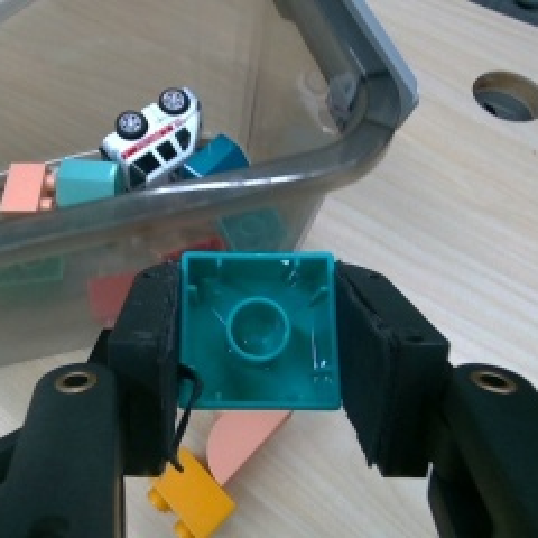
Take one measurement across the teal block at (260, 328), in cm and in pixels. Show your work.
Actual size ≈ 3.1 cm
Edges: (260, 254), (260, 409)
Apparent size = 409 - 254 = 155 px
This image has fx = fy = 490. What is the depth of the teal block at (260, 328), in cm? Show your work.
Distance from the camera = focal length · actual size / apparent size = 490 · 3.1 / 155 = 9.8 cm
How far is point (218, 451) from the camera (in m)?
0.196
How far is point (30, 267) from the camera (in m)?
0.157
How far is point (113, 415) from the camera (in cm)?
6.3
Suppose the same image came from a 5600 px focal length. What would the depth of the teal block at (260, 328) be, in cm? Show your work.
Distance from the camera = focal length · actual size / apparent size = 5600 · 3.1 / 155 = 112.0 cm
